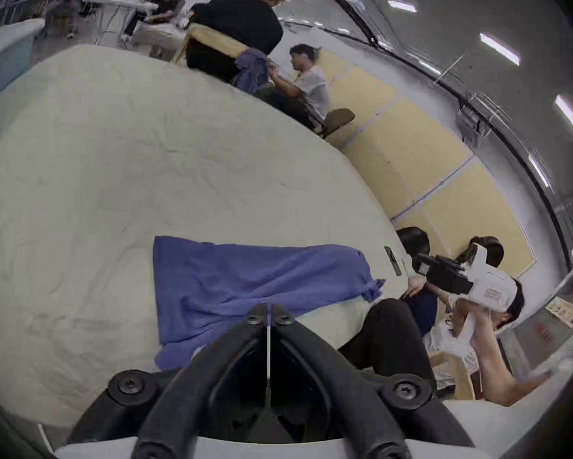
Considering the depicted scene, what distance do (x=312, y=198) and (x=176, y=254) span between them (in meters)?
0.476

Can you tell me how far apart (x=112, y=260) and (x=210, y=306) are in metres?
0.143

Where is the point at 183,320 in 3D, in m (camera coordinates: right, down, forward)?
(-0.122, 0.113, 0.204)

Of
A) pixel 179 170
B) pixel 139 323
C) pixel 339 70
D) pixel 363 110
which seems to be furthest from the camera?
pixel 339 70

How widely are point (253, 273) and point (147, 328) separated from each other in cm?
18.6

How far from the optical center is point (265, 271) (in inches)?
13.49

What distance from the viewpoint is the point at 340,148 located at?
2.019 m

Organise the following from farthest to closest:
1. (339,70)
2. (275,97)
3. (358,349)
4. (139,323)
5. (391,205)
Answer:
(339,70) > (391,205) > (275,97) > (358,349) > (139,323)

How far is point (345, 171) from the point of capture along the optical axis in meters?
1.203

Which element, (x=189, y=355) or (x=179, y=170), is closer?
(x=189, y=355)

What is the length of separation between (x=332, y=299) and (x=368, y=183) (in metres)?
1.633

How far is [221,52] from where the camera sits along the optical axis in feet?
2.410

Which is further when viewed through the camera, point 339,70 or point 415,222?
point 339,70

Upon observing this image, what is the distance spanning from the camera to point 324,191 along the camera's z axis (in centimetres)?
74.1

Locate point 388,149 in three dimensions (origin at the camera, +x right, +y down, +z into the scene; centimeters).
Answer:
(99.1, -74.7, 165.3)

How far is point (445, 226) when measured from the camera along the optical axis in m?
1.253

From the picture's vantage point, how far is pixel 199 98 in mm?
537

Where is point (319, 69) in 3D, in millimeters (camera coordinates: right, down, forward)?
(322, -1392, 1352)

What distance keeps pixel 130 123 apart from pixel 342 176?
102.0 centimetres

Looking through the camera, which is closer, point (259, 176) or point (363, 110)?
point (259, 176)

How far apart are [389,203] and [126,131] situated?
5.990 feet

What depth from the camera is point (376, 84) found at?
1.740 metres

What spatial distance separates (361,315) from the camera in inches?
18.60
